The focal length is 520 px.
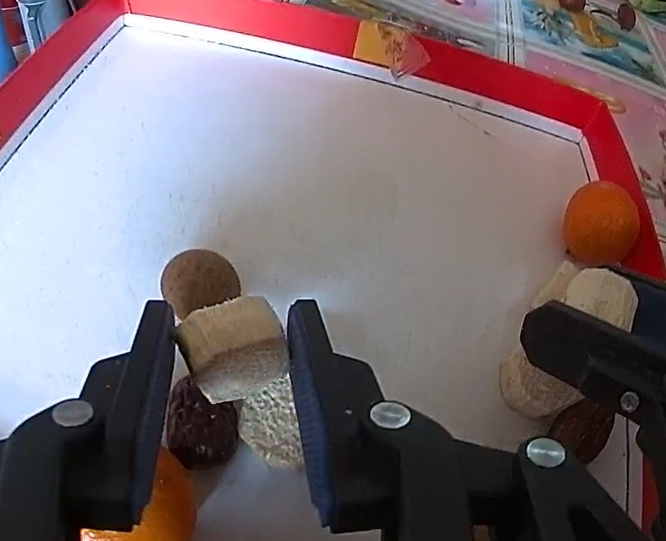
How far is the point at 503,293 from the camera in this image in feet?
0.60

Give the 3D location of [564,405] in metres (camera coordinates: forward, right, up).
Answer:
(0.149, 0.073, -0.044)

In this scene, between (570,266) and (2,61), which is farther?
(2,61)

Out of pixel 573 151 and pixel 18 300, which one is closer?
pixel 18 300

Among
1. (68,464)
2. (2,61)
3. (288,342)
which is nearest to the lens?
(68,464)

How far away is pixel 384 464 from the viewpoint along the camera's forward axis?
0.261 feet

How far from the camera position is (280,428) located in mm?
125

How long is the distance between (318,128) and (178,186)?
0.07 metres

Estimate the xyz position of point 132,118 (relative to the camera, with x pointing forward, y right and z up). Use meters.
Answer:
(0.197, -0.082, 0.062)

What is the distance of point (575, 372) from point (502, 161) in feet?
0.42

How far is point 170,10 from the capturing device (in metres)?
0.23

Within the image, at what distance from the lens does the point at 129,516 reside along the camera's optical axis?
0.07 meters

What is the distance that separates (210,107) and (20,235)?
98 millimetres

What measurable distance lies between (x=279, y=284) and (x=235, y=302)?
2.00 inches

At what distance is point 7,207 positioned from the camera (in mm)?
161

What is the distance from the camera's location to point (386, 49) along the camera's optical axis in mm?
231

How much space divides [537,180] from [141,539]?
0.684 feet

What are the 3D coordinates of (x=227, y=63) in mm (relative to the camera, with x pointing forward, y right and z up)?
(228, -48, 98)

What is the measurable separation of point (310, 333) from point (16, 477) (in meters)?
0.07

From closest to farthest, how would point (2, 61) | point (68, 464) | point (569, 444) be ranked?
point (68, 464), point (569, 444), point (2, 61)

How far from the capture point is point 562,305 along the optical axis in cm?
12.6

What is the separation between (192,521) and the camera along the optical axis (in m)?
0.11
